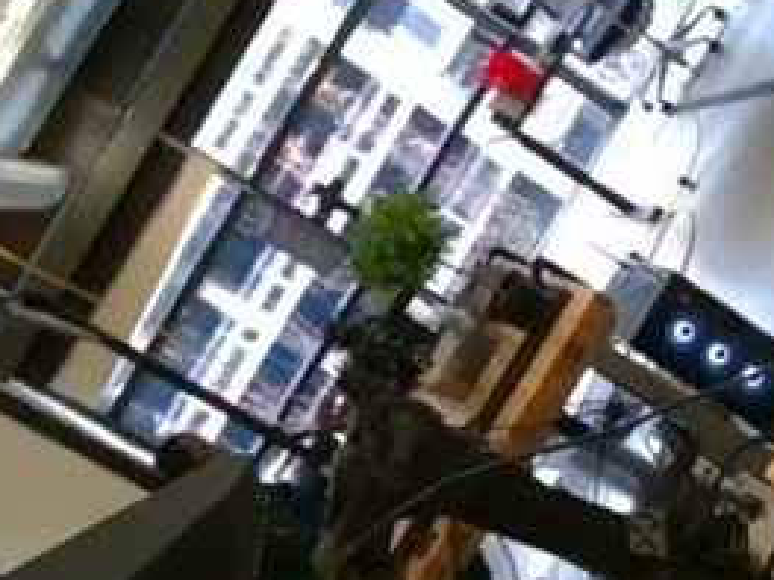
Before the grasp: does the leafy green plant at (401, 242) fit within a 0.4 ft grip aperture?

no

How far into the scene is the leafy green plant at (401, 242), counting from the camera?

6.2 ft

